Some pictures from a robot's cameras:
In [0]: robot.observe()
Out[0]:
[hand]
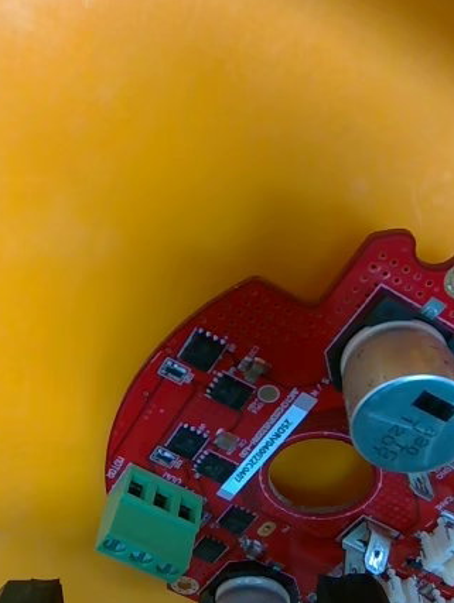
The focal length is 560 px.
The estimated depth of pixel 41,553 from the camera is 4 inches.
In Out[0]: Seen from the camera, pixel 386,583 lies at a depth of 4 inches.
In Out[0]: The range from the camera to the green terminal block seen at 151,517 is 4 inches.
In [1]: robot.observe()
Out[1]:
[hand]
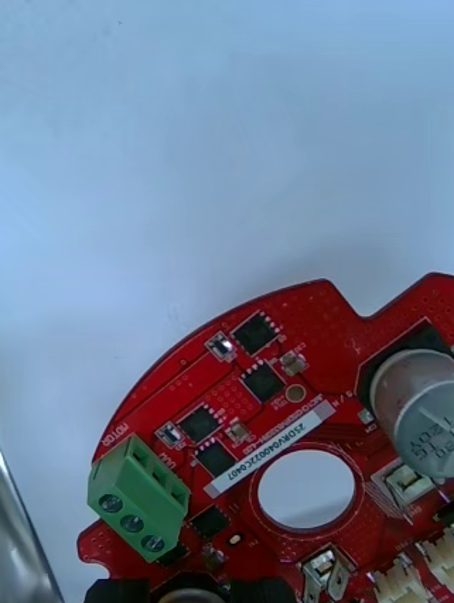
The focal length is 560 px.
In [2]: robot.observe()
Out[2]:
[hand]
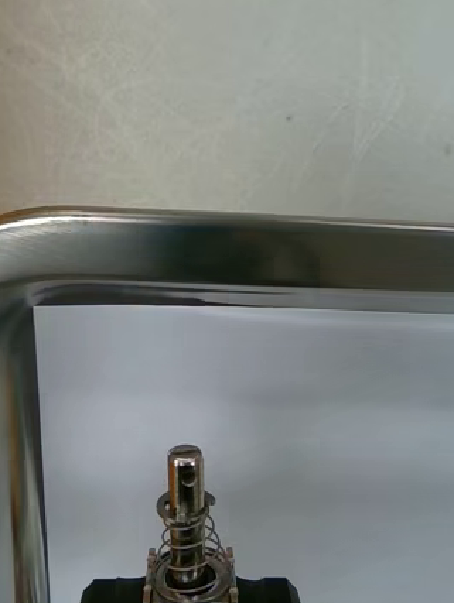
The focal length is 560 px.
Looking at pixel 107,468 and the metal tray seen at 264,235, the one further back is pixel 107,468.
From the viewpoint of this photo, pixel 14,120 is 5 inches away.
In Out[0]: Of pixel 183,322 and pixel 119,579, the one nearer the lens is pixel 183,322.
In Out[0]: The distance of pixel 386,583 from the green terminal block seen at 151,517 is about 2 inches.
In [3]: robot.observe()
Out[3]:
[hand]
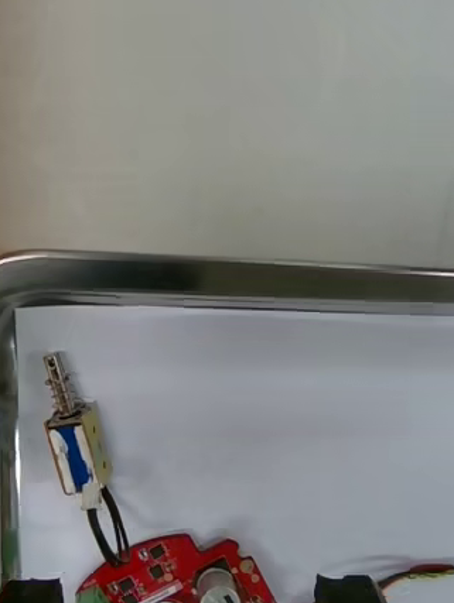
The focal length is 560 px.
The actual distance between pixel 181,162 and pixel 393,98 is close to 3 inches.
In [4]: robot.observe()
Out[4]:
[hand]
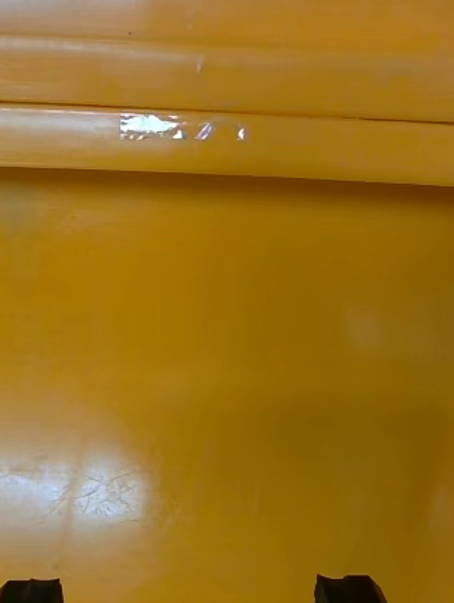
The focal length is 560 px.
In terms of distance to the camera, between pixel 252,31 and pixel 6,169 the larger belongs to pixel 252,31.
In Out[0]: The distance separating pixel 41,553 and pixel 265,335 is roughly 3 inches.
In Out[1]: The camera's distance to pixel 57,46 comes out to 5 inches.
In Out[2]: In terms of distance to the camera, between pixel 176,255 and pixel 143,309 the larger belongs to pixel 143,309.
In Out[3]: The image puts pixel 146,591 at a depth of 9 inches.
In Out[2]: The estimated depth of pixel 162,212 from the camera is 4 inches.
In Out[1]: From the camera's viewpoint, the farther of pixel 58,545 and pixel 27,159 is pixel 58,545.
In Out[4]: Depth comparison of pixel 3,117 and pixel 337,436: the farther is pixel 337,436.
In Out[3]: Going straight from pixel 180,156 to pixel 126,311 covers 2 inches.
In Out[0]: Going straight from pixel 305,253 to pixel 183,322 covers 1 inch.
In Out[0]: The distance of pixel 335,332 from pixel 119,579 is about 3 inches.
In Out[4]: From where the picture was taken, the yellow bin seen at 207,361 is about 9 inches away.
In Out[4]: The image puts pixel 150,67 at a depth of 5 inches.
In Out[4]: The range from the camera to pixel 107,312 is 9 inches.
